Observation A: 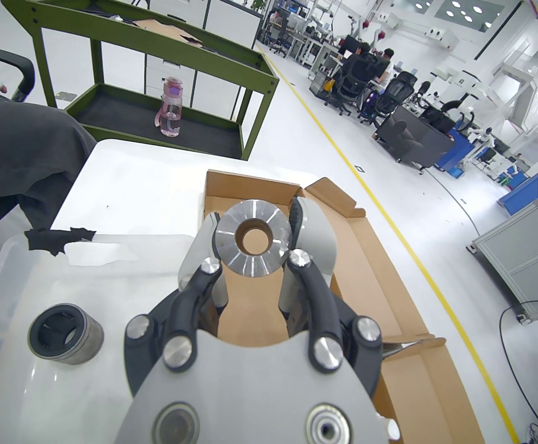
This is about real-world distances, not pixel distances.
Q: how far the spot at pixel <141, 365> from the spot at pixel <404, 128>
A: 4.12 meters
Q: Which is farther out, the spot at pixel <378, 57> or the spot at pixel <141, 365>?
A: the spot at pixel <378, 57>
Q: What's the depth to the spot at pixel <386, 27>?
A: 5.63 meters
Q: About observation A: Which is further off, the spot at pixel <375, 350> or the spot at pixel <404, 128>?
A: the spot at pixel <404, 128>
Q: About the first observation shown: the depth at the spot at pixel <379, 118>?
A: 4.13 meters
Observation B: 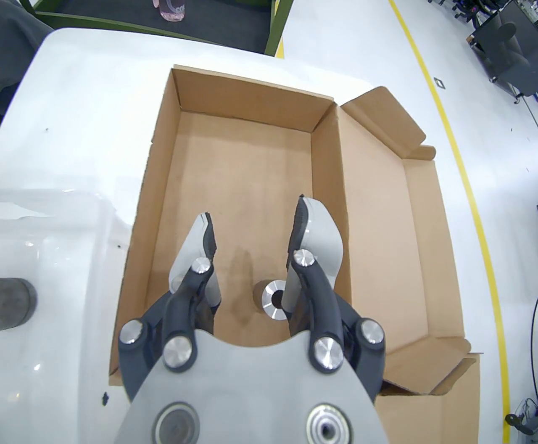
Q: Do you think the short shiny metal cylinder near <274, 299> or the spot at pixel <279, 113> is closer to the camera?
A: the short shiny metal cylinder near <274, 299>
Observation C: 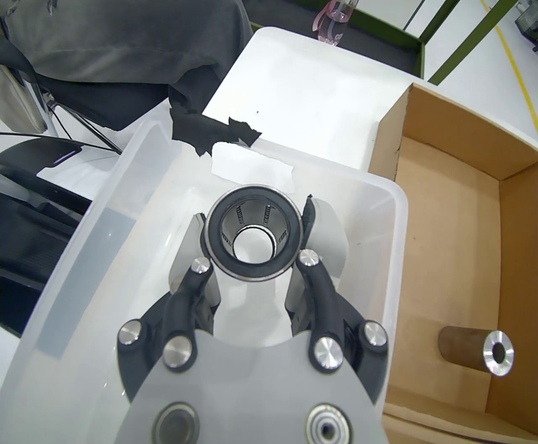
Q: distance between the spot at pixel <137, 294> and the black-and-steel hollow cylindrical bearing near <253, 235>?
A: 0.13 meters
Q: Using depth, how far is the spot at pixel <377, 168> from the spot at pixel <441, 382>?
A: 0.24 meters
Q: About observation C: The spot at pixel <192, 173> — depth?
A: 0.24 meters
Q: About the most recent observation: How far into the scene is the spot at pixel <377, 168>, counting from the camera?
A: 0.23 meters
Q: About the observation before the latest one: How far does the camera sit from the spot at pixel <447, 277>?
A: 0.31 meters
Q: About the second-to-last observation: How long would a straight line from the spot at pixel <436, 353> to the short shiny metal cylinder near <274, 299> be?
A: 0.23 meters
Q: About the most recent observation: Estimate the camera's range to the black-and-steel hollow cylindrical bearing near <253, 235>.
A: 0.22 meters
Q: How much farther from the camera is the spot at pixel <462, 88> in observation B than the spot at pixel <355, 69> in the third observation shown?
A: 1.45 meters
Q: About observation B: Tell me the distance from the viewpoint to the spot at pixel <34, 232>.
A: 0.19 meters
